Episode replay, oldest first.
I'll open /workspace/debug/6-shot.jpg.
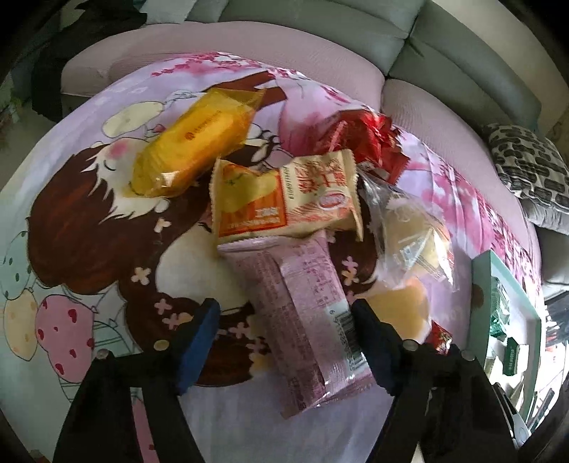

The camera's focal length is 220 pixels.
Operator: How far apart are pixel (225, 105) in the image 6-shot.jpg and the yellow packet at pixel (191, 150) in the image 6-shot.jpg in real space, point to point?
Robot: roughly 4.2 cm
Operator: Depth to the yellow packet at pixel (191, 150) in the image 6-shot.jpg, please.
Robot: 11.3 cm from the camera.
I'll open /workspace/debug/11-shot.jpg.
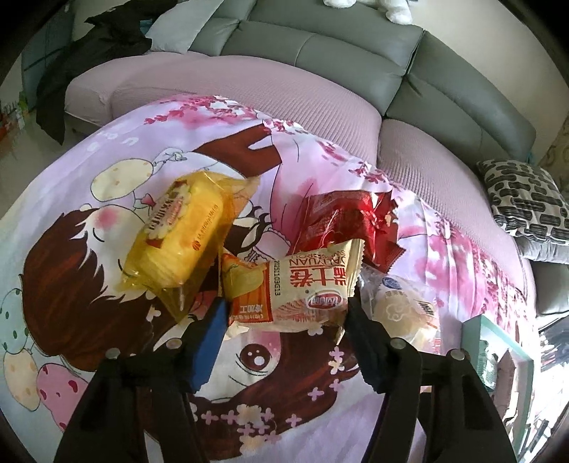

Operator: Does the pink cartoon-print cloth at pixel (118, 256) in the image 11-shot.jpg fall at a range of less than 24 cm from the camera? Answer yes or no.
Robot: Yes
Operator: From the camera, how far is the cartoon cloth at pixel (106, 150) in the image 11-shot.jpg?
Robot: Its depth is about 17.7 cm.
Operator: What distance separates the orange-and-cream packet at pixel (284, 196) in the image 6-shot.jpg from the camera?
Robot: 11.9 cm or so.
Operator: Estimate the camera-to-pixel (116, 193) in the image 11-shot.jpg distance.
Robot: 15.3 cm or so.
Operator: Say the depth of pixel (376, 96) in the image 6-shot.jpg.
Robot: 39.3 cm from the camera.
